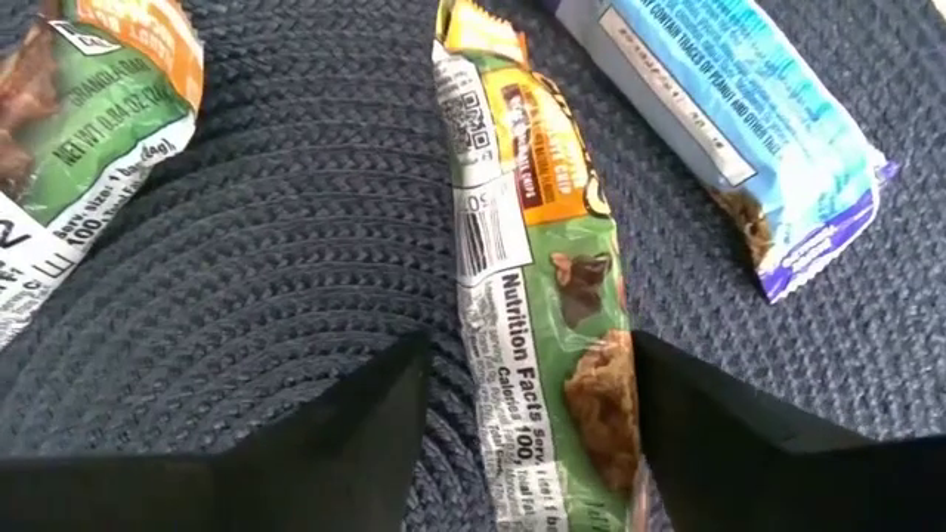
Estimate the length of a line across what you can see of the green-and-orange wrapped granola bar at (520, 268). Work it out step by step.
Physical size ≈ 2.8 cm
Opposite edges: (457, 276), (620, 256)
Size in pixels = √((620 - 457)² + (276 - 256)²) = 164 px
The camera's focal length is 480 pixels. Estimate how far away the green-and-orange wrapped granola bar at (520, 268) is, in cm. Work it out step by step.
Depth = focal length · physical size / size in pixels = 480 · 2.8 / 164 = 8.2 cm
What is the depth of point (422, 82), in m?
0.110
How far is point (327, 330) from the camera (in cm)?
10.7
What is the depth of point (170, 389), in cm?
10.5
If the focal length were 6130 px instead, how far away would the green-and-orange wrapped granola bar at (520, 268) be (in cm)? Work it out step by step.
Depth = focal length · physical size / size in pixels = 6130 · 2.8 / 164 = 104.7 cm
